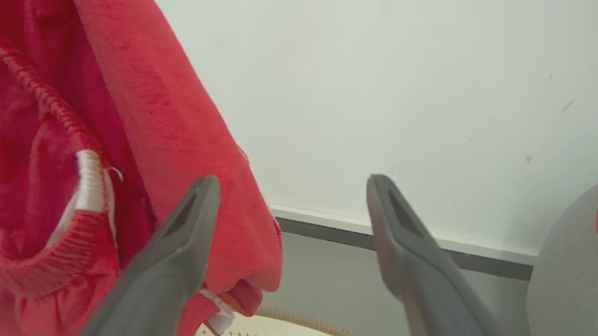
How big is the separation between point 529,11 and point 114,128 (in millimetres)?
533

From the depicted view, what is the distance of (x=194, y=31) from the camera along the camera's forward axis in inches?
27.01

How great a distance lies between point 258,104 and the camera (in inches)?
27.82

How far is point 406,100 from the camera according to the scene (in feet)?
1.959

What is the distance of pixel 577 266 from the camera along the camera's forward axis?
0.381m

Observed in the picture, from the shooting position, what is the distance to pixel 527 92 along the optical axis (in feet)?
1.719

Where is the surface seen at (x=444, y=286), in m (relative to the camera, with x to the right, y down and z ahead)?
(0.029, 0.023, 0.072)

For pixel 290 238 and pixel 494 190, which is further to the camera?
pixel 290 238

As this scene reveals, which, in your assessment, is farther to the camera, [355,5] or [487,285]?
[487,285]

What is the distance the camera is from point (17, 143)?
0.493 feet

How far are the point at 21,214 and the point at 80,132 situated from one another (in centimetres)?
4.1

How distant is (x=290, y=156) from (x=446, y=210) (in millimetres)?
308

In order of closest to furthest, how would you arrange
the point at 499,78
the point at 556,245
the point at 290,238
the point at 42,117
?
the point at 42,117 → the point at 556,245 → the point at 499,78 → the point at 290,238

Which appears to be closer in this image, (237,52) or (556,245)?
(556,245)

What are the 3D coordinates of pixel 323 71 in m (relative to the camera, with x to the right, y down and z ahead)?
(0.043, -0.163, 0.627)

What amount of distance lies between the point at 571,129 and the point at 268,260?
0.540 m

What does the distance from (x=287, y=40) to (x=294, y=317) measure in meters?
0.433

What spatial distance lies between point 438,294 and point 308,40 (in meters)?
0.589

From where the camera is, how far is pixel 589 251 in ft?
1.216

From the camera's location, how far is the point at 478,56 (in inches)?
20.77

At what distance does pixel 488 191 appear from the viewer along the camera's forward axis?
61.4 centimetres

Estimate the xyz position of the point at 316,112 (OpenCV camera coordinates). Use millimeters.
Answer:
(34, -100, 667)

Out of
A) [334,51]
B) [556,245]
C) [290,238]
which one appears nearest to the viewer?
[556,245]
